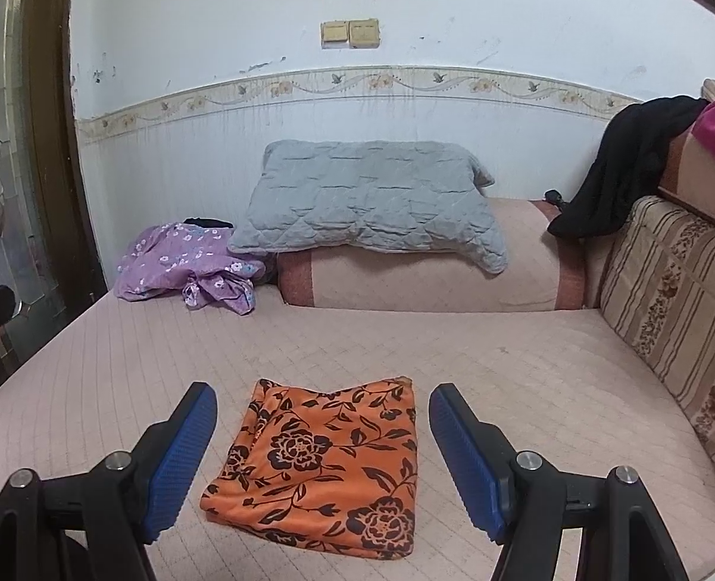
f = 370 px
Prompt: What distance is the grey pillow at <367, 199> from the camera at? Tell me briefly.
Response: Looks like 81 cm.

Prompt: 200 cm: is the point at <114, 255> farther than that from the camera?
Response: Nope

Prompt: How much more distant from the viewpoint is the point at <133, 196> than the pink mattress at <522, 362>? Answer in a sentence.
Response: It's 52 cm farther away.

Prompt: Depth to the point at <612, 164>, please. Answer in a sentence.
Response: It's 70 cm away.

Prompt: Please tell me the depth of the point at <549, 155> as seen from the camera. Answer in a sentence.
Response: It's 98 cm away.

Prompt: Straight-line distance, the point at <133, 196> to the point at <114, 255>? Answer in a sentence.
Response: They're about 28 cm apart.

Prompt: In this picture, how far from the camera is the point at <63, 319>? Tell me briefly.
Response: Around 103 cm.

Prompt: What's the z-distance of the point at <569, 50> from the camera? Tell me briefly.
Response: About 83 cm.

